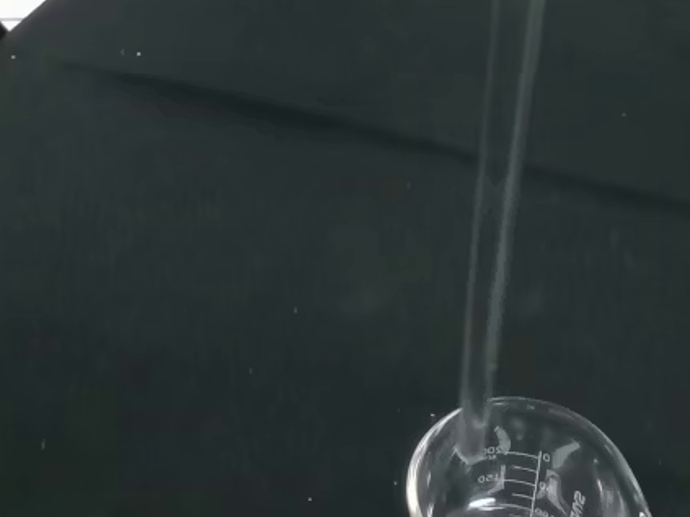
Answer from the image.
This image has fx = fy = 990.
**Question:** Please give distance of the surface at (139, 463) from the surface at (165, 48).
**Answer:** Straight line: 309 mm.

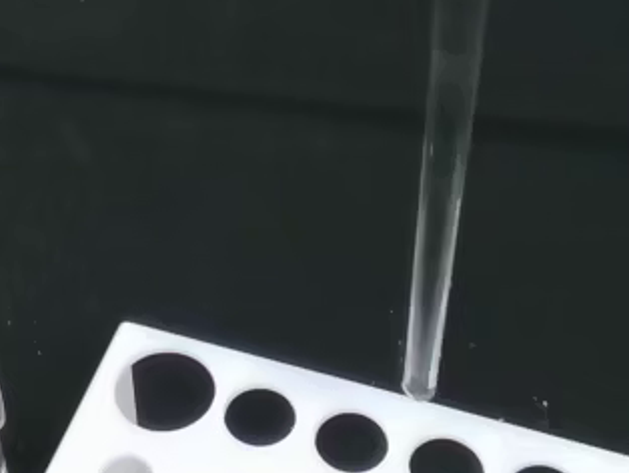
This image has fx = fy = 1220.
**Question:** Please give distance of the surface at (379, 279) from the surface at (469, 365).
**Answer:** Straight line: 55 mm.

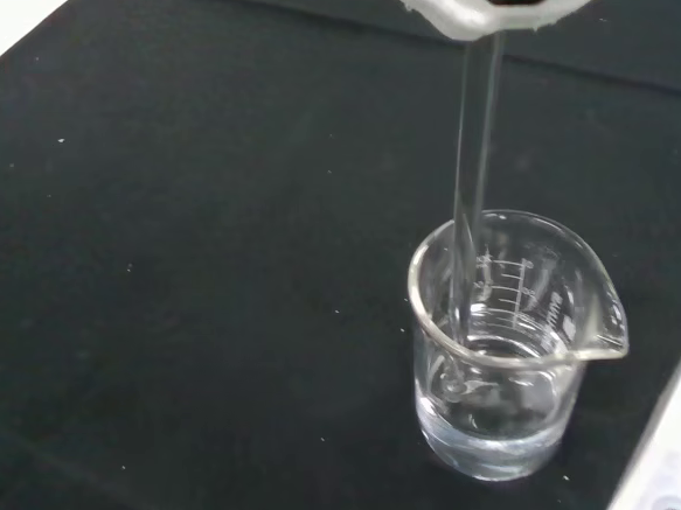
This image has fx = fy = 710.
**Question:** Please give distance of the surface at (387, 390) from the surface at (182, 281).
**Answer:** Straight line: 128 mm.

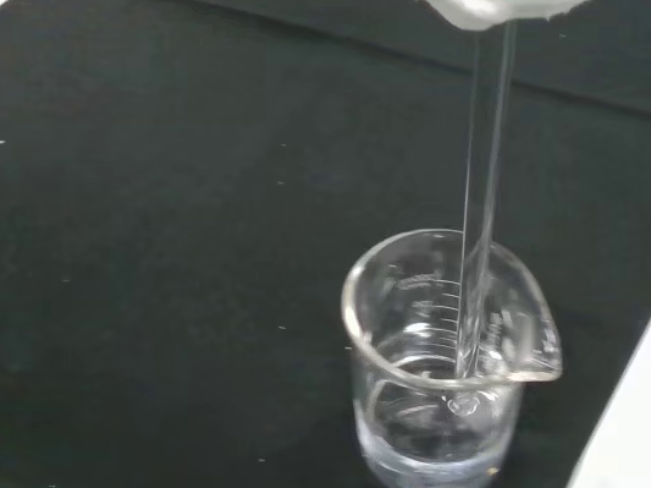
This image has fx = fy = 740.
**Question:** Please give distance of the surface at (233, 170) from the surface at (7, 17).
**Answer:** Straight line: 244 mm.

